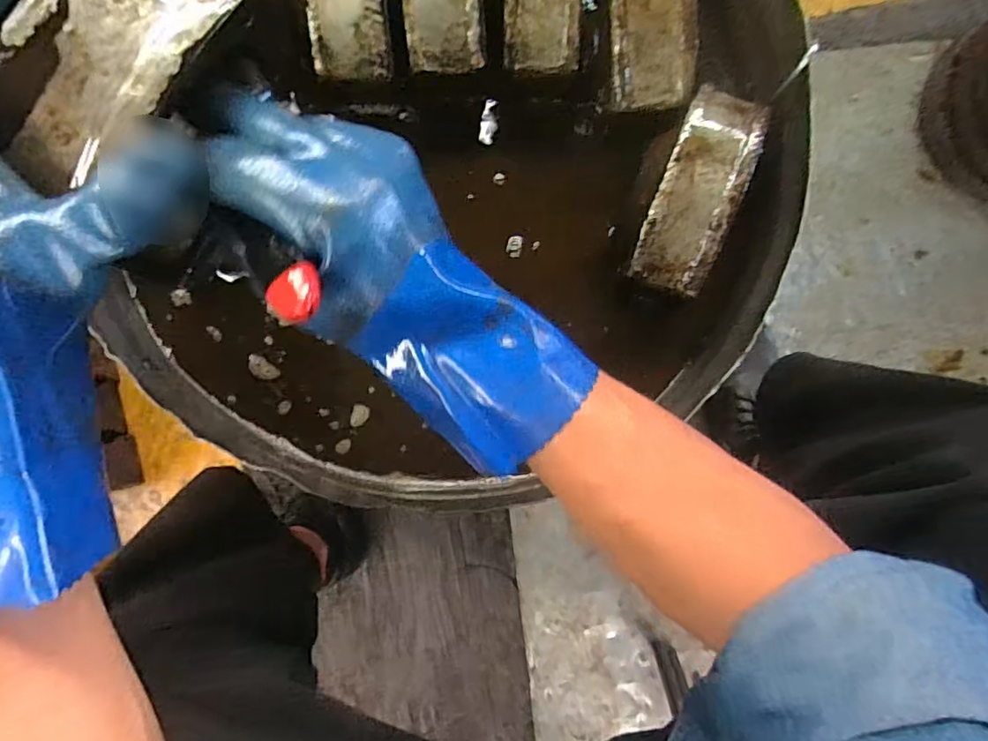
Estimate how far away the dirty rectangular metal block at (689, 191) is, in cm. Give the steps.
Opposite edges: (738, 98), (660, 289)
Physical size ≈ 15.5 cm
Size in pixels = √((738 − 660)² + (289 − 98)²) = 206 px
Focal length ≈ 560 px
Depth = focal length × physical size ÷ size in pixels = 560 × 15.5 ÷ 206 = 42.1 cm
